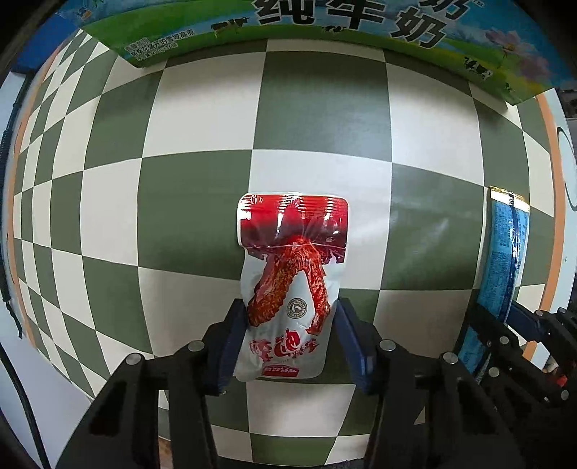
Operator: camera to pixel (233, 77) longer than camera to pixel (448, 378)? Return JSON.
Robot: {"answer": true}
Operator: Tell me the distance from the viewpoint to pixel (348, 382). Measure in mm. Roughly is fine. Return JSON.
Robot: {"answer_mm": 127}
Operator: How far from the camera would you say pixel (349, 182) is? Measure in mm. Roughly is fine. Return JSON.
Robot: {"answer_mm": 107}
